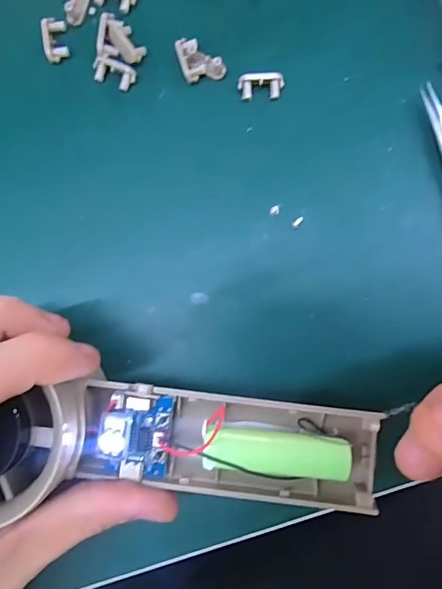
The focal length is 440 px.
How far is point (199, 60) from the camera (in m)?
0.190
